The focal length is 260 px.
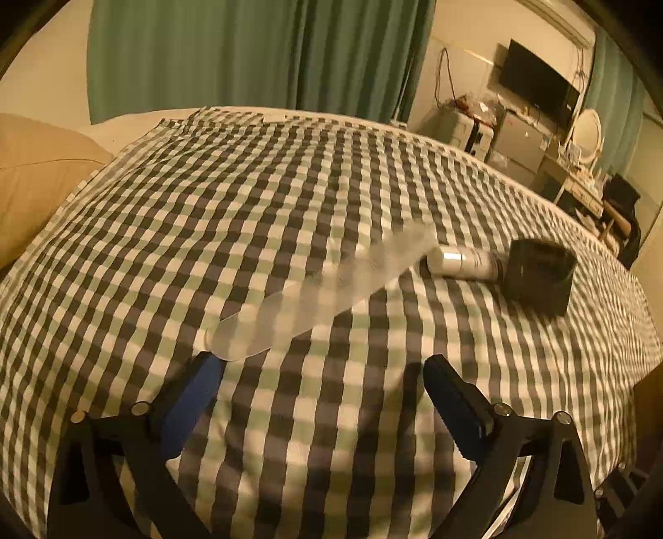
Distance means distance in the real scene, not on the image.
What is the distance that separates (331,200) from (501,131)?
1.617 m

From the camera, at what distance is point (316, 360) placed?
111 mm

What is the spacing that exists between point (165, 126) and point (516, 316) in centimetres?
44.3

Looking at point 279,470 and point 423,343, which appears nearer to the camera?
point 279,470

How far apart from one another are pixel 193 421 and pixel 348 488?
6.5cm

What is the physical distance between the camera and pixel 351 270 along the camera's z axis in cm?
14.6

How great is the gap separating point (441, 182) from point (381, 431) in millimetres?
244

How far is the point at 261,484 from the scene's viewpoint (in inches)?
2.87

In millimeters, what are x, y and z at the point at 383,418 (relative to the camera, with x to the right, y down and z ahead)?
(27, 58, 97)

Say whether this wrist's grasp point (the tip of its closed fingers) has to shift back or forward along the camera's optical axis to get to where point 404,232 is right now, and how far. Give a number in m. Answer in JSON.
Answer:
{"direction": "forward", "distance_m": 0.045}

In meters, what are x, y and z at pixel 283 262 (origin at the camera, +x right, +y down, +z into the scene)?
(-0.021, -0.012, 0.143)

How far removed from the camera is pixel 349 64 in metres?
1.304

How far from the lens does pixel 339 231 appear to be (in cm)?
16.4

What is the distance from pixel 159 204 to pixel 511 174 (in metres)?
1.833

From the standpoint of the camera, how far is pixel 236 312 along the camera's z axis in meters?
0.120

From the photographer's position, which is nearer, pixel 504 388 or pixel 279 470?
pixel 279 470

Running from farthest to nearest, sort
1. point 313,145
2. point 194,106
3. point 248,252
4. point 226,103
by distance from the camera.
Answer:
point 226,103, point 194,106, point 313,145, point 248,252

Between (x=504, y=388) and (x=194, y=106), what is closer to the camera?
(x=504, y=388)

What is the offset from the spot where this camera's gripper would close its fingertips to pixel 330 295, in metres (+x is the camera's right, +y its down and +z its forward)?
(0.005, -0.029, 0.004)

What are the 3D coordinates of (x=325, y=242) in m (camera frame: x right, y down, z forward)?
(0.003, -0.026, 0.157)

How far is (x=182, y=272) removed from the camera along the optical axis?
0.131 m

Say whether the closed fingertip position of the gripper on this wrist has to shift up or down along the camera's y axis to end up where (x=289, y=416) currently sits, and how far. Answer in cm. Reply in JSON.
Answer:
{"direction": "down", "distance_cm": 1.9}

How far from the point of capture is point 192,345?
0.347 feet

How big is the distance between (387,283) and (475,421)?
0.307 ft

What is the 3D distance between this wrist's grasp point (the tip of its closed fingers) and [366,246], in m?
0.071

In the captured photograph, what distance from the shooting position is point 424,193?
21.5cm

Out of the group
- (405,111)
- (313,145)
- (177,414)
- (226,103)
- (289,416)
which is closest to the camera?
(177,414)
